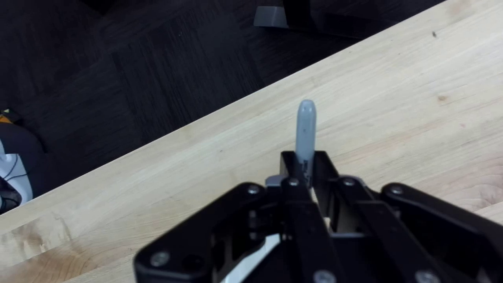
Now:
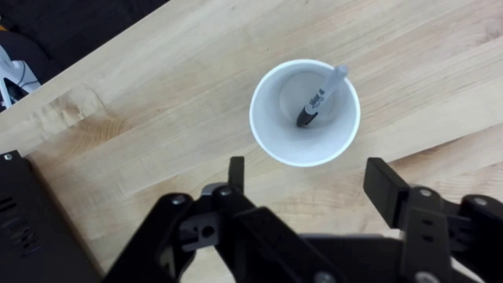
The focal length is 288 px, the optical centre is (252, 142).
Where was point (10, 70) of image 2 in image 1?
[1, 163]
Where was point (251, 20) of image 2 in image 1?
[238, 164]
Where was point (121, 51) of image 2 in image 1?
[101, 183]
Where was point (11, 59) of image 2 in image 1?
[5, 152]
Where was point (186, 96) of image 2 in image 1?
hidden
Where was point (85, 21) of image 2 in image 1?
[88, 119]
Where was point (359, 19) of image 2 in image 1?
[348, 172]
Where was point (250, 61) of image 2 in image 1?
hidden
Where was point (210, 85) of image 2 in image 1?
hidden
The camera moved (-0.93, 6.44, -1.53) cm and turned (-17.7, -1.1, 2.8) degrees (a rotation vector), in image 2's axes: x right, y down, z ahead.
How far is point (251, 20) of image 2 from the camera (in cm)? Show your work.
Same point in image 1: (238, 164)
Lens distortion: small
With the camera's turn undone = (238, 164) rotated by (17.7, 1.1, -2.8) degrees = (242, 74)
Shift in y = 74 - 20 = 54 px
Pixels from centre = 74 - 142 = -68 px
Depth = (focal length × move down - pixels from centre × move ahead) / shift = (288 × 6.44 - (-68) × (-1.53)) / 54 = (1854.72 - 104.04) / 54 = 1750.68 / 54 = 32.4 cm
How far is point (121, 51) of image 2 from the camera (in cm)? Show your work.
Same point in image 1: (101, 183)
Lens distortion: small
With the camera's turn undone = (101, 183) rotated by (17.7, 1.1, -2.8) degrees = (108, 101)
Shift in y = 101 - 51 = 50 px
Pixels from centre = 101 - 142 = -41 px
Depth = (focal length × move down - pixels from centre × move ahead) / shift = (288 × 6.44 - (-41) × (-1.53)) / 50 = (1854.72 - 62.73) / 50 = 1791.99 / 50 = 35.8 cm
